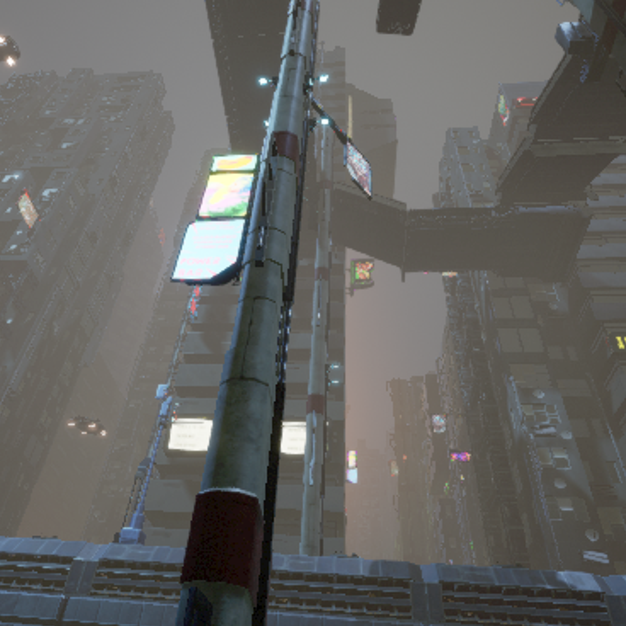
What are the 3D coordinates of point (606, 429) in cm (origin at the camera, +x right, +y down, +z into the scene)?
(1807, 727, 3570)

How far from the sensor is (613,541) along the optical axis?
3110cm

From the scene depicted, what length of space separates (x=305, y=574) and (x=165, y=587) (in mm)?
4881

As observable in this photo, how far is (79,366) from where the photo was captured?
57629 mm

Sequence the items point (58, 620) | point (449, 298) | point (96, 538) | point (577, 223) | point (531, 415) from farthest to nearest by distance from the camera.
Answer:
point (96, 538) → point (449, 298) → point (577, 223) → point (531, 415) → point (58, 620)

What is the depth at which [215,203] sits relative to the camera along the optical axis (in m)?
12.5

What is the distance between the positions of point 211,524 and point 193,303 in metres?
35.6

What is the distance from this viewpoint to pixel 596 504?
107 feet

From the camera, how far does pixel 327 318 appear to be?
31009 mm

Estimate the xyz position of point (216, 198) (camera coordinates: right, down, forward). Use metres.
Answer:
(-2.31, -2.70, 12.63)

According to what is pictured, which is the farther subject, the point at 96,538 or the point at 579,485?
the point at 96,538

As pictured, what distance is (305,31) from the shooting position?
17237 mm

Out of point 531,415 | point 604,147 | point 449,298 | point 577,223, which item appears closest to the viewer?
point 604,147

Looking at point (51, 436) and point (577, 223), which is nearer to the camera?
point (577, 223)

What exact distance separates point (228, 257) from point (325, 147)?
32490mm

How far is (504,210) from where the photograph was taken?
38.5 meters

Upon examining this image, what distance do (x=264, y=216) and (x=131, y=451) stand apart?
61912 millimetres

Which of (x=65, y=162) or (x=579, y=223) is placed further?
(x=65, y=162)

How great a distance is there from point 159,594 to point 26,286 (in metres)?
40.2

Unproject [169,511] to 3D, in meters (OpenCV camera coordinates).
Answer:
(-8.72, 11.83, 31.85)

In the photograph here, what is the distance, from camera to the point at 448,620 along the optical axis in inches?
701

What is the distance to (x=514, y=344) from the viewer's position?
38.8m

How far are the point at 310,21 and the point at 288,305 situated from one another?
1206 cm
